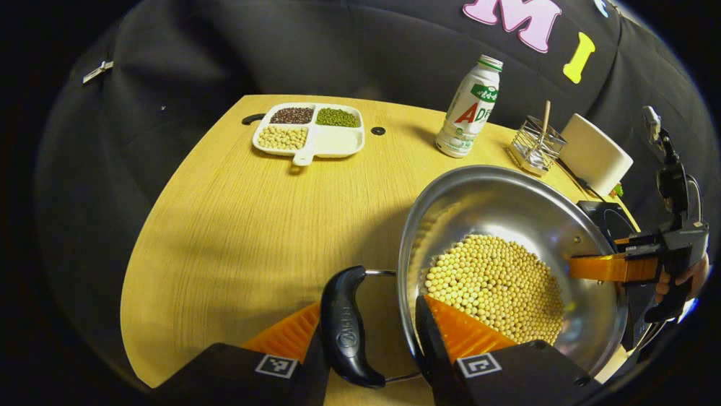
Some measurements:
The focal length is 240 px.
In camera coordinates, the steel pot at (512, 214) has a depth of 233 millimeters.
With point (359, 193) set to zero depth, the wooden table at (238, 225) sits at -61 millimeters.
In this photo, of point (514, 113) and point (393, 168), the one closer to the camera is point (393, 168).
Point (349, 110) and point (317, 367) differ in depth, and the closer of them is point (317, 367).
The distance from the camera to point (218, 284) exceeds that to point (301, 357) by 87 millimeters.
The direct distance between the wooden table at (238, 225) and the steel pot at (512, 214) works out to 304 millimeters.
